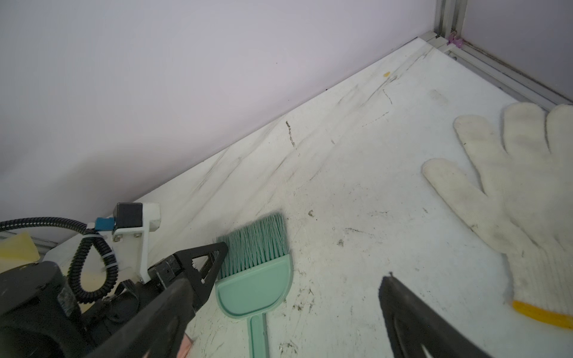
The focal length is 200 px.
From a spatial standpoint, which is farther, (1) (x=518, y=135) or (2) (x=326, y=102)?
(2) (x=326, y=102)

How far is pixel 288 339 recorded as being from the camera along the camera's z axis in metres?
0.23

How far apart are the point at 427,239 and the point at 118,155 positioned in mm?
590

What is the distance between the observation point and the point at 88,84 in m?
0.34

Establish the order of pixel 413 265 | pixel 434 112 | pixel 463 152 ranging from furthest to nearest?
pixel 434 112, pixel 463 152, pixel 413 265

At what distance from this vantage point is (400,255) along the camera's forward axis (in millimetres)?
219

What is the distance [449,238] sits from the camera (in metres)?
0.21

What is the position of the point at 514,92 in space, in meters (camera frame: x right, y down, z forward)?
(0.302, -0.098, 0.262)

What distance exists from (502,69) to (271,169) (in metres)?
0.39

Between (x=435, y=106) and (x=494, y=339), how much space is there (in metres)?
0.25

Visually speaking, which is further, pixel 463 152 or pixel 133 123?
pixel 133 123

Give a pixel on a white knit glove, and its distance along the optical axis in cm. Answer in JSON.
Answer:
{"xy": [511, 201], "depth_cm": 19.5}

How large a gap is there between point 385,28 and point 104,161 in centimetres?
64.6

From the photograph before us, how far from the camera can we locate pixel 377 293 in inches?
8.36

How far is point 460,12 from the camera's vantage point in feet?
1.14

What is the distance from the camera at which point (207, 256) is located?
12.44 inches

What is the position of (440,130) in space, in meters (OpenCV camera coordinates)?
(0.208, -0.053, 0.266)

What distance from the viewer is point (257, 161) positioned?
392 millimetres
